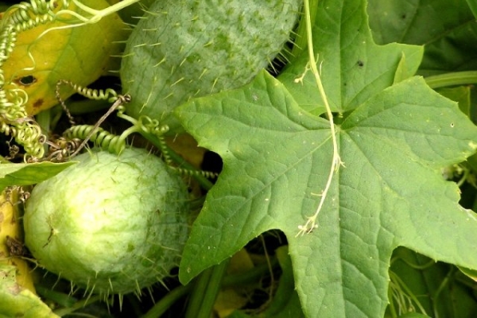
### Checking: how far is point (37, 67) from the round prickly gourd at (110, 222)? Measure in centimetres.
4.5 cm

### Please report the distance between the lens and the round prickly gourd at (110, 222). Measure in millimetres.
226 mm

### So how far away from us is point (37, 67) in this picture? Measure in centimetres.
24.4 cm

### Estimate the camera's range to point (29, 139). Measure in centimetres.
23.5 cm

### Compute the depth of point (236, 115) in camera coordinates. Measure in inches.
8.9 in

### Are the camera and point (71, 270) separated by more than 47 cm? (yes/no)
No

